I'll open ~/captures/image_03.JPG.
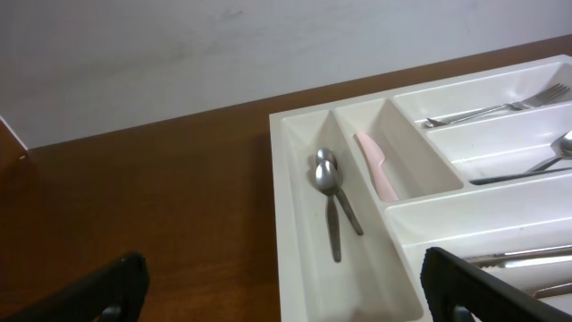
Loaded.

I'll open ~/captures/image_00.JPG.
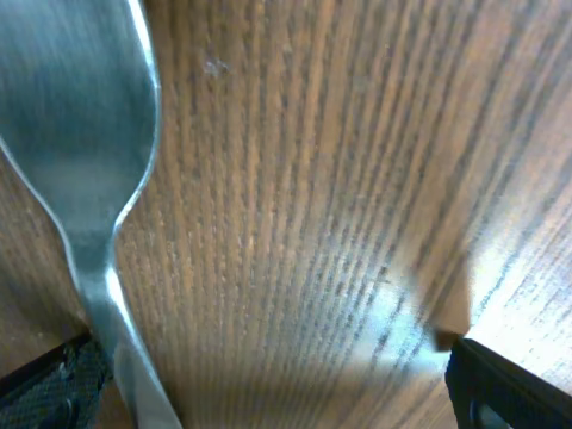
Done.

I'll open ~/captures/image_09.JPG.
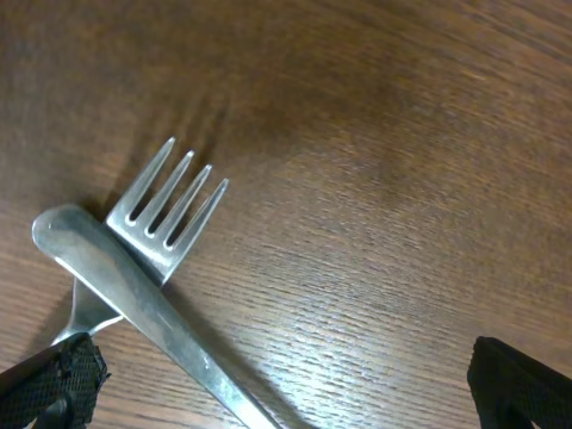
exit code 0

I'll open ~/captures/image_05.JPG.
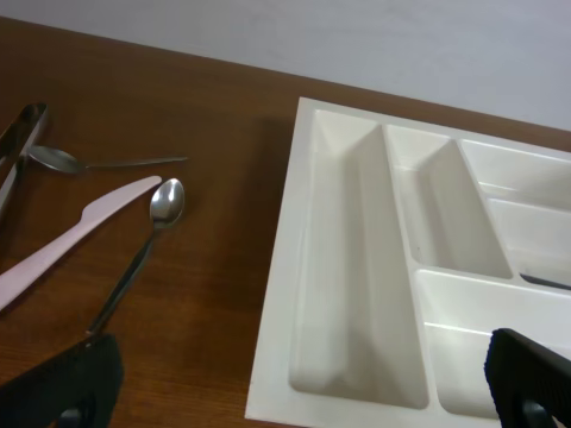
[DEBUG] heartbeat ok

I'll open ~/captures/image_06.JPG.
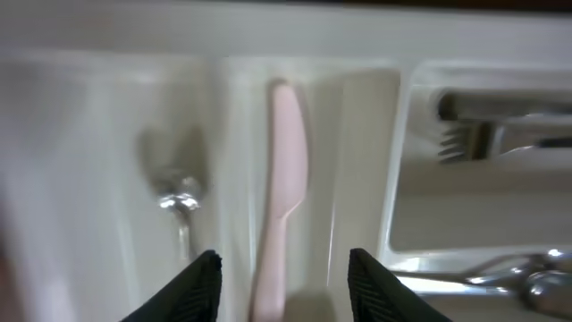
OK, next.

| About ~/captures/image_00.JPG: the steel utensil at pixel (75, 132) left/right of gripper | left |
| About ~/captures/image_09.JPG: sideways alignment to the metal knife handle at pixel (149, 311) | 4.3 cm left |
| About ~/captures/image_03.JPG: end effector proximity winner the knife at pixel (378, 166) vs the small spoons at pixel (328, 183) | the small spoons |
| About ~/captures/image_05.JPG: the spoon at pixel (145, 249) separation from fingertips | 22.8 cm |
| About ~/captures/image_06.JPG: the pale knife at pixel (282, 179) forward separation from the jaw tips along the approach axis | 8.8 cm |
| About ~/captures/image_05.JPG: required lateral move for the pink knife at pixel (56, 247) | left |
